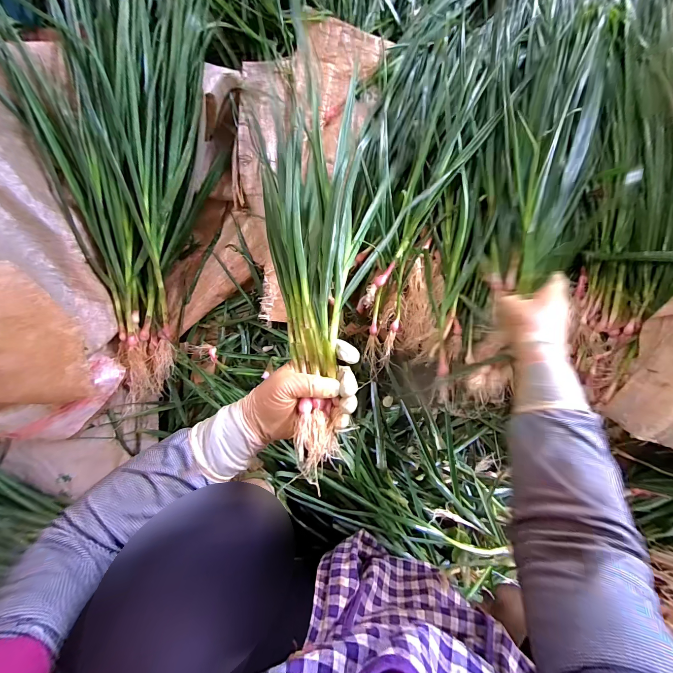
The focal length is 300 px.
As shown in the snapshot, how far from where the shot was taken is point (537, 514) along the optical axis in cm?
28.1

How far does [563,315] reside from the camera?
37.0 centimetres

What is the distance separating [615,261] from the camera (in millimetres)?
411

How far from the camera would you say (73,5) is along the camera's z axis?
1.336 ft

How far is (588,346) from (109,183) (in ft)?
2.587

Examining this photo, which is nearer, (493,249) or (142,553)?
(142,553)

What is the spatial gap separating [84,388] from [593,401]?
30.12 inches

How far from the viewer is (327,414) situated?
0.962 feet

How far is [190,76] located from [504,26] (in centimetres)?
45.1

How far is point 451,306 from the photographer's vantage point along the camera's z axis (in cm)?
44.1

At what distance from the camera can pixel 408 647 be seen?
178 mm

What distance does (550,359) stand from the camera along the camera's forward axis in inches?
13.22

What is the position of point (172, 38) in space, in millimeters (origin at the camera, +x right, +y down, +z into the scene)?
(-243, -442, 440)

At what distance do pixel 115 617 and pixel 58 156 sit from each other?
583mm

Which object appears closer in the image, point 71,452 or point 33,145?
point 33,145

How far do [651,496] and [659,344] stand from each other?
0.391 m

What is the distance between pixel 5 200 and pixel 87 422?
35.8 cm

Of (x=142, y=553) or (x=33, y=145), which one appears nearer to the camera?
(x=142, y=553)

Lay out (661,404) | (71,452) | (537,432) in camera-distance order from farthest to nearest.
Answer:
(71,452) > (661,404) > (537,432)

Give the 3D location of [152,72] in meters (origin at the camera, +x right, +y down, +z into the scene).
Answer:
(-0.276, -0.395, 0.444)

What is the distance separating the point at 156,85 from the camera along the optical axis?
44.8 centimetres

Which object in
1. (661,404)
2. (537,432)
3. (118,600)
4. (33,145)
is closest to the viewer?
(118,600)

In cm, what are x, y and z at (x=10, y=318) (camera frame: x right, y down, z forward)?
(-36.6, -2.0, 33.3)
